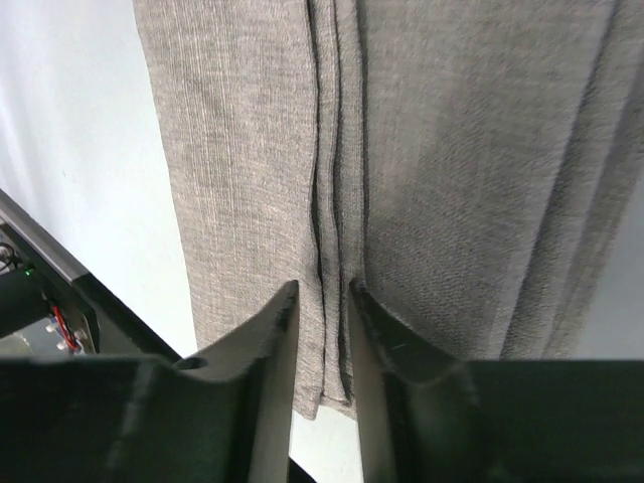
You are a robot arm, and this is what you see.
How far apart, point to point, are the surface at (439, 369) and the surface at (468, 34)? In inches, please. They're about 3.0in apart.
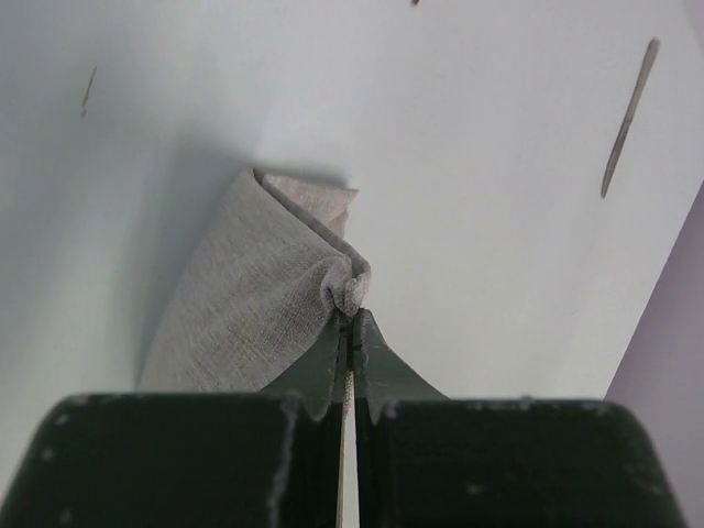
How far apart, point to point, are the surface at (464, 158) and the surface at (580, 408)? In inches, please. They're about 14.6in apart.
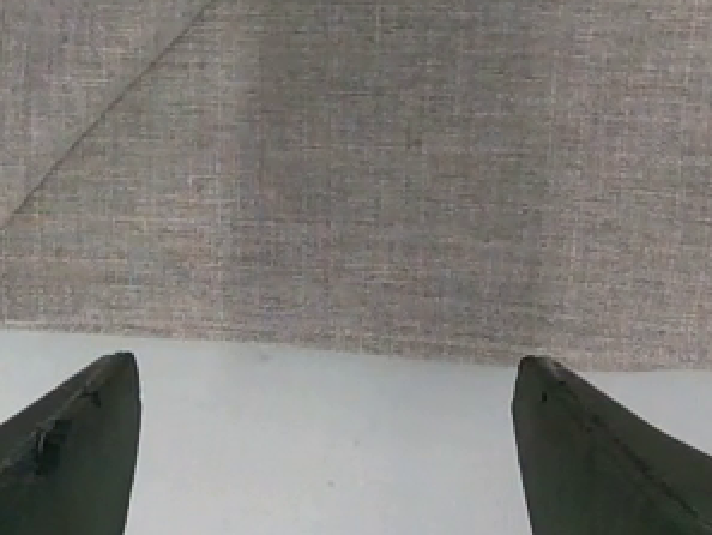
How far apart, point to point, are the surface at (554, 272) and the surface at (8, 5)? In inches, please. They're about 5.3in apart.
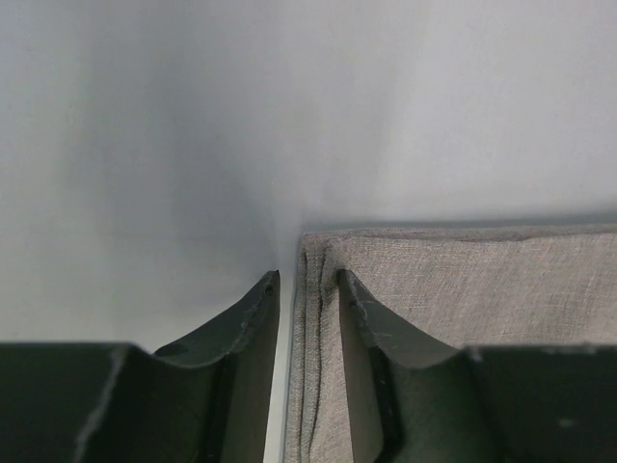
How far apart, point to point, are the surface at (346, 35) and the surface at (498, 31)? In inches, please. They're about 2.8in apart.
